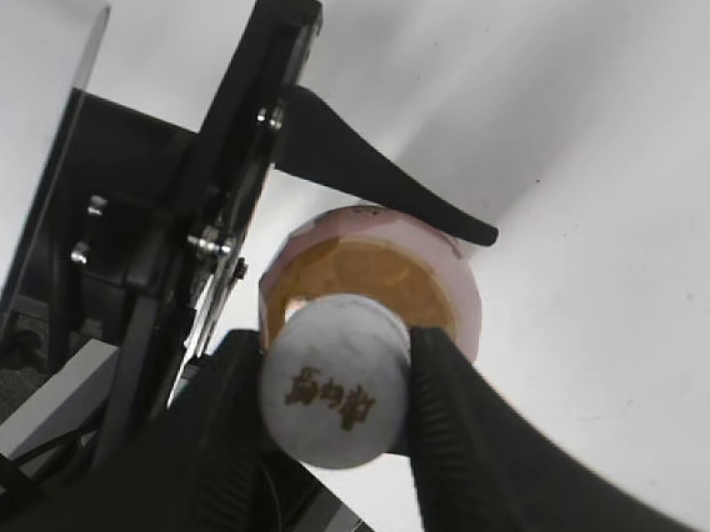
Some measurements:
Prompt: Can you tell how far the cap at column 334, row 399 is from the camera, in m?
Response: 0.110

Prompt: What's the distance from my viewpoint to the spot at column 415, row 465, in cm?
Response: 11.2

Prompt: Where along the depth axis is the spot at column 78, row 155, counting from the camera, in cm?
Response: 15.4

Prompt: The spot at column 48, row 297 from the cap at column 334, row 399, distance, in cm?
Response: 9.4

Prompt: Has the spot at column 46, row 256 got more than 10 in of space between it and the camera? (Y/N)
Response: N.

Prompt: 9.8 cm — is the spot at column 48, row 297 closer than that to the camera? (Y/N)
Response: N.

